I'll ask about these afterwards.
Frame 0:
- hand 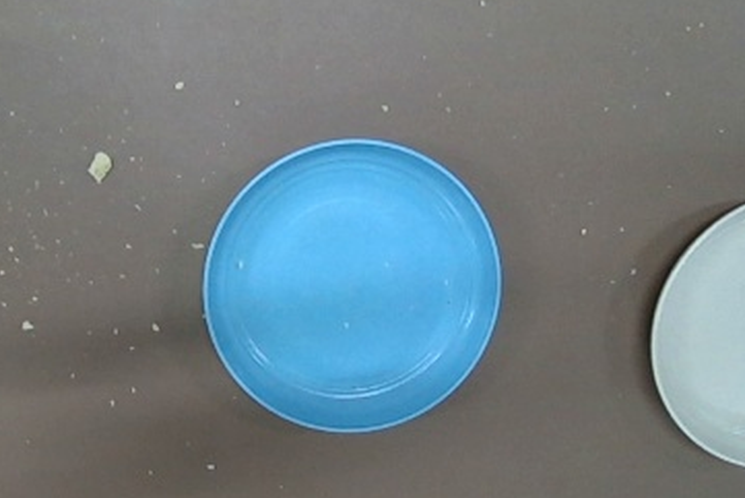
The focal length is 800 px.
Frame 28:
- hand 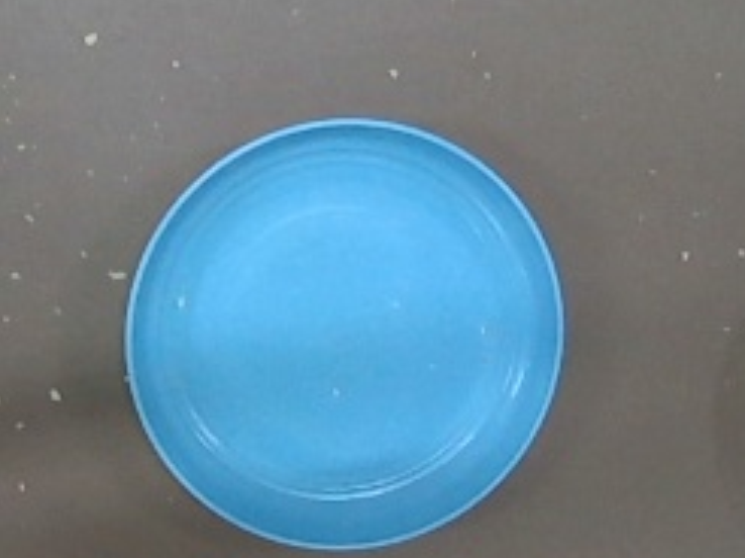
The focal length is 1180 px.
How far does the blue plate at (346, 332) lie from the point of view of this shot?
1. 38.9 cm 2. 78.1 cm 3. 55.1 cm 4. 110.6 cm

3

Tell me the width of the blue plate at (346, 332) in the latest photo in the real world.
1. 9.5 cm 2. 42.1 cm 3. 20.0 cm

3

